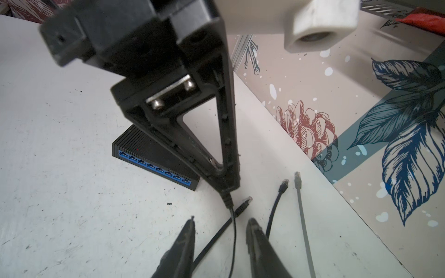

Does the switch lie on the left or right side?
Left
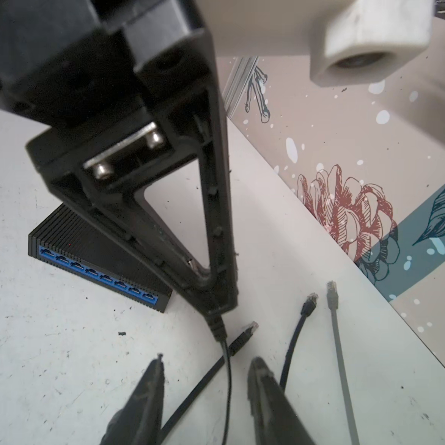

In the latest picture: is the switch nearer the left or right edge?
Left
